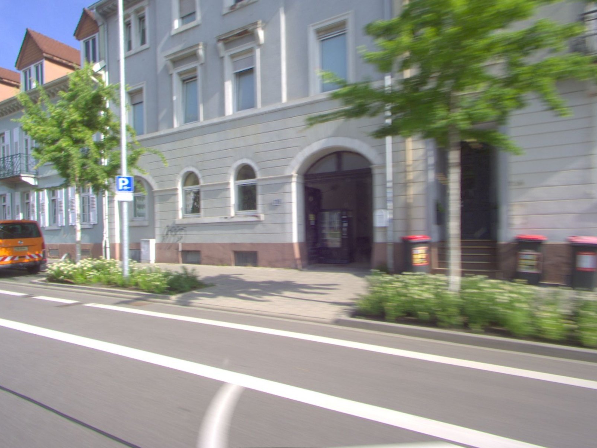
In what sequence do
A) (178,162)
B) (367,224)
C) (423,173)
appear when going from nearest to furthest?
(423,173), (178,162), (367,224)

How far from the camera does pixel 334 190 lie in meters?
15.2

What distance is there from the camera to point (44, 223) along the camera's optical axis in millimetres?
19019

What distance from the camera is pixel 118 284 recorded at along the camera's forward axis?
945cm

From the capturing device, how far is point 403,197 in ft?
33.7

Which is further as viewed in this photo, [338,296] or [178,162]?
[178,162]

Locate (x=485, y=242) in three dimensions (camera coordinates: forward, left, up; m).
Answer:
(10.26, -5.08, -0.49)

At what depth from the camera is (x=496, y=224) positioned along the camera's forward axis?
1000 cm

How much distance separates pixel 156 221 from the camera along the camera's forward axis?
15001 millimetres

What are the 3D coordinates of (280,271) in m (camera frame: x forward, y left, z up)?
(11.72, 0.59, -1.47)

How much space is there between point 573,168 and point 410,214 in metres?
3.60

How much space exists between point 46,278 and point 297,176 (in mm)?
9686

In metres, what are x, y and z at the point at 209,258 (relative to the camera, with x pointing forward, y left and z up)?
(13.56, 3.34, -1.23)

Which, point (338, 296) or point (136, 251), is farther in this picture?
point (136, 251)

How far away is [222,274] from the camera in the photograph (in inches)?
455

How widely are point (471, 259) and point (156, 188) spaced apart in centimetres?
1185

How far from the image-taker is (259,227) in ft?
41.1

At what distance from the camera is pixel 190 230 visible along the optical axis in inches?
554

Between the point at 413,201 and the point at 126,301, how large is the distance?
7.78 m

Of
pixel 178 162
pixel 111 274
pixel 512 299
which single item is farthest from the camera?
pixel 178 162

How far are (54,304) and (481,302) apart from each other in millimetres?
8625

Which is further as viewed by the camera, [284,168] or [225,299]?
[284,168]

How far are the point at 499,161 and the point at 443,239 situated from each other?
2483 millimetres
